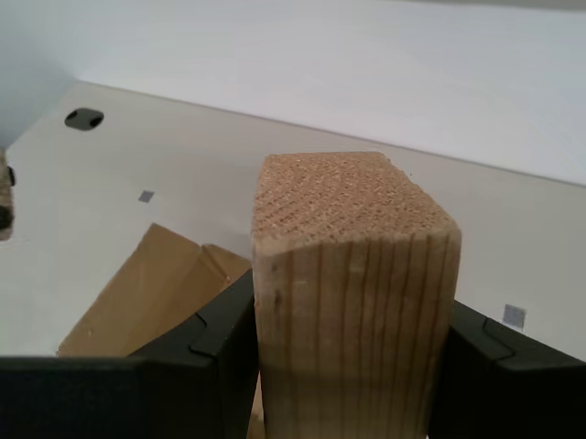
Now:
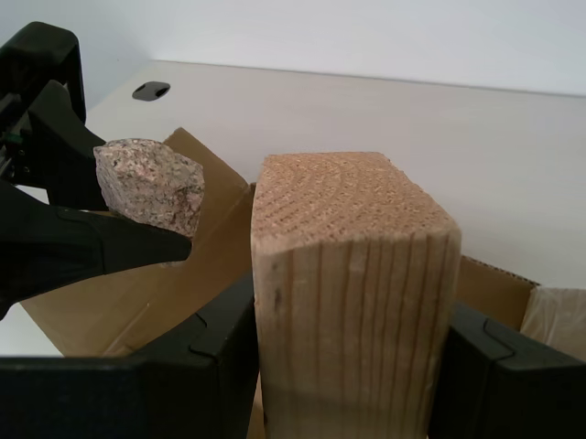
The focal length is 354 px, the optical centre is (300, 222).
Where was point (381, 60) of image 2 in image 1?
[294, 111]
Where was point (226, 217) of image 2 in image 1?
[189, 271]
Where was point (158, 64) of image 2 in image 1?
[86, 87]
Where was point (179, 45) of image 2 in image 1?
[108, 74]
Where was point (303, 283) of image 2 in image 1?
moved
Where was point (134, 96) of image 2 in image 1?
[66, 123]
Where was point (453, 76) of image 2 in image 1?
[349, 128]
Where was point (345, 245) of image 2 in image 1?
moved
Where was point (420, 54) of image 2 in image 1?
[324, 111]
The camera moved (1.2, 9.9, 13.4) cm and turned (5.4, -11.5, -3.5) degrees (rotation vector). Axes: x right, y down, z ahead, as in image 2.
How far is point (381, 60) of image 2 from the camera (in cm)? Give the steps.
Same point in image 1: (294, 111)
Lens distortion: small
Without the rotation = (294, 111) rotated by (-5.4, 11.5, 3.5) degrees = (371, 147)
Shift in y = 147 - 60 = 87 px
Pixels from centre = 147 - 222 = -75 px
Depth = (focal length · move down - pixels from centre · move ahead) / shift = (354 · 9.9 - (-75) · 13.4) / 87 = (3504.6 - (-1005)) / 87 = 4509.6 / 87 = 51.8 cm
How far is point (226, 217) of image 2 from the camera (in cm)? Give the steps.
Same point in image 1: (189, 271)
Lens distortion: small
Without the rotation = (189, 271) rotated by (-5.4, 11.5, 3.5) degrees = (259, 298)
Shift in y = 298 - 217 = 81 px
Pixels from centre = 298 - 222 = 76 px
Depth = (focal length · move down - pixels from centre · move ahead) / shift = (354 · 9.9 - 76 · 13.4) / 81 = (3504.6 - 1018.4) / 81 = 2486.2 / 81 = 30.7 cm
